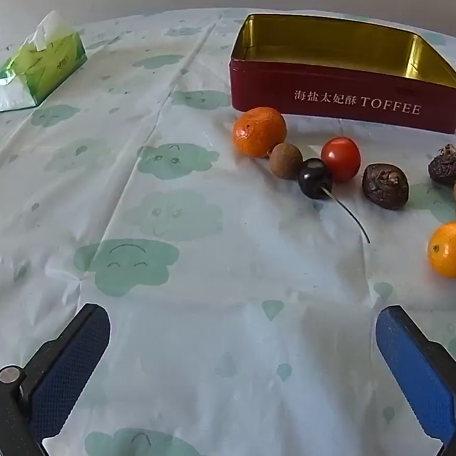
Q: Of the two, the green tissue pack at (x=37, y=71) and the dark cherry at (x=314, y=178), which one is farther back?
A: The green tissue pack is the farther one.
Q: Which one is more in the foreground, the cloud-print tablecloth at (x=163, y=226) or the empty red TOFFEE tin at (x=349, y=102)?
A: That's the cloud-print tablecloth.
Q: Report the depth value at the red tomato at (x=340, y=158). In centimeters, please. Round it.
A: Looks like 21 cm.
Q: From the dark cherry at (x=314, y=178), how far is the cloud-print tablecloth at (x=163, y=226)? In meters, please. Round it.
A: Best guess: 0.10 m.
